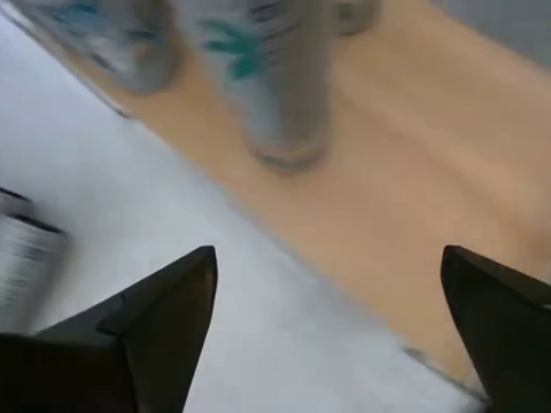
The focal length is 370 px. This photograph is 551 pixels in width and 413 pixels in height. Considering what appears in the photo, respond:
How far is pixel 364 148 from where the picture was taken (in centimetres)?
23.2

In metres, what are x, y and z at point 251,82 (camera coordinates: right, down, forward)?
(-0.010, -0.052, 0.156)

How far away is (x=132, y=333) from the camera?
0.063 meters

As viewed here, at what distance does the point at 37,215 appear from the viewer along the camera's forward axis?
425 mm

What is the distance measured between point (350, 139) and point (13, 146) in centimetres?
41.9

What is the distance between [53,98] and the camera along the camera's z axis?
46.1cm

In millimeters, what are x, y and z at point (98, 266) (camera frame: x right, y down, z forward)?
(-187, 64, 401)

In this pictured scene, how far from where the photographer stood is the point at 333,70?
250 millimetres

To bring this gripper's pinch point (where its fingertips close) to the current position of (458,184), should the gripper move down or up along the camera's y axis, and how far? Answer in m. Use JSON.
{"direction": "up", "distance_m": 0.032}

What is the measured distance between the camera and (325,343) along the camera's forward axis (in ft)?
1.150

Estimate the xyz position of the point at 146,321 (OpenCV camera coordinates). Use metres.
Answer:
(-0.023, 0.021, 0.068)

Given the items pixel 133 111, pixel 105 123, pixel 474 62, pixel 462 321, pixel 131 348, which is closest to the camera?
pixel 131 348

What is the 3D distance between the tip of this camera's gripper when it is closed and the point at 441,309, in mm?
129

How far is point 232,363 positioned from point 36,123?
362 mm

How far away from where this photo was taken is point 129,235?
1.327 ft

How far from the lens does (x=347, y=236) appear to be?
0.723 feet

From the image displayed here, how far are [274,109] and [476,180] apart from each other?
0.133 meters

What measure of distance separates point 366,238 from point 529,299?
0.151 m

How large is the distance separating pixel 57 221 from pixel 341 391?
0.348 meters

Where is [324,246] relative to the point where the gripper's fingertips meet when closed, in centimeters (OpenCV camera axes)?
(1.3, 0.6, 11.3)

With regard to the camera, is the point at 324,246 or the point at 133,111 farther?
the point at 133,111

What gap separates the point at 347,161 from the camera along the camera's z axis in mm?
231

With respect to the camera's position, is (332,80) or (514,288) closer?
(514,288)

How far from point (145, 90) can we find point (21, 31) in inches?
14.29

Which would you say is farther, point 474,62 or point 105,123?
point 105,123

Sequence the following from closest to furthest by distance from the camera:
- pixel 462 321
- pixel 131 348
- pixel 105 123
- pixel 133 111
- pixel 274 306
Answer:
1. pixel 131 348
2. pixel 462 321
3. pixel 133 111
4. pixel 274 306
5. pixel 105 123

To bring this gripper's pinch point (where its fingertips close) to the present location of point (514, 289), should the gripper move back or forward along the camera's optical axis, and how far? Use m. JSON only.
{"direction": "back", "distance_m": 0.036}
